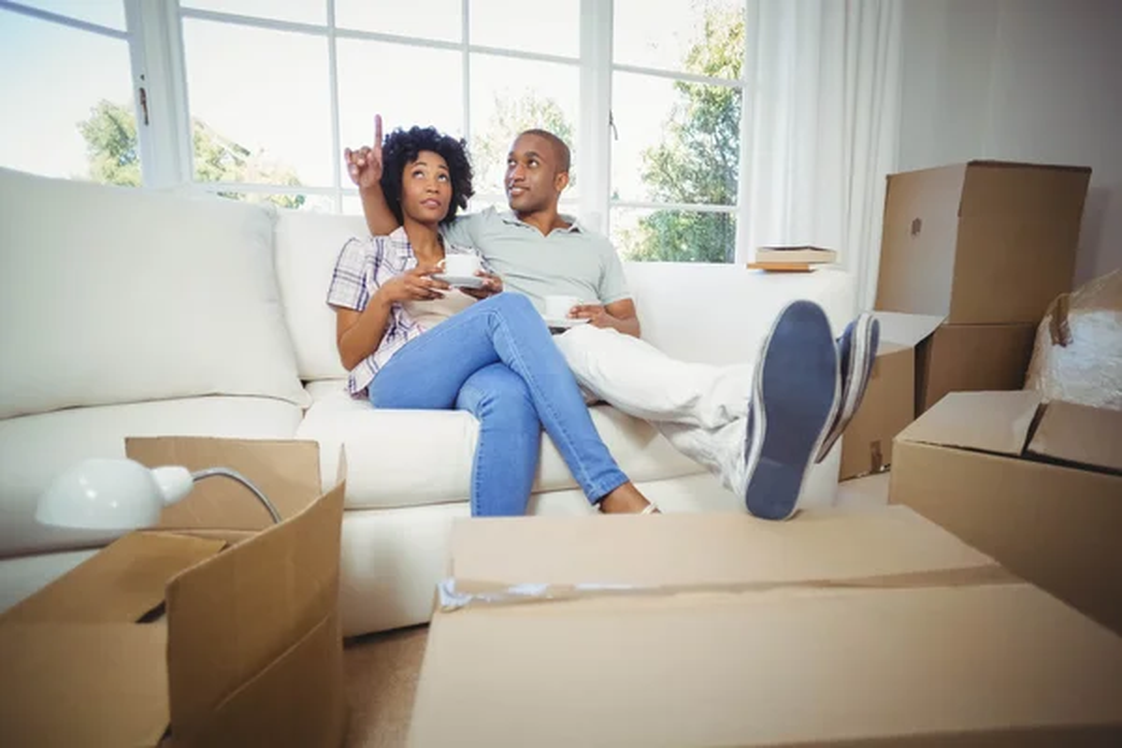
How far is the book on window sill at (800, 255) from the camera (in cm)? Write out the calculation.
Opposite edges: (754, 255), (837, 255)
Actual span ~ 20.3 cm
Span in pixels = 837 - 754 = 83 px
Focal length ~ 590 px
Distance = focal length * actual span / span in pixels = 590 * 20.3 / 83 = 144.3 cm
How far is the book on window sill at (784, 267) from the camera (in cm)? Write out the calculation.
Opposite edges: (747, 267), (812, 267)
Actual span ~ 15.7 cm
Span in pixels = 812 - 747 = 65 px
Distance = focal length * actual span / span in pixels = 590 * 15.7 / 65 = 142.5 cm
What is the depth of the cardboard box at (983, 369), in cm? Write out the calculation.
Opposite edges: (914, 366), (1028, 366)
Actual span ~ 35.3 cm
Span in pixels = 1028 - 914 = 114 px
Distance = focal length * actual span / span in pixels = 590 * 35.3 / 114 = 182.7 cm
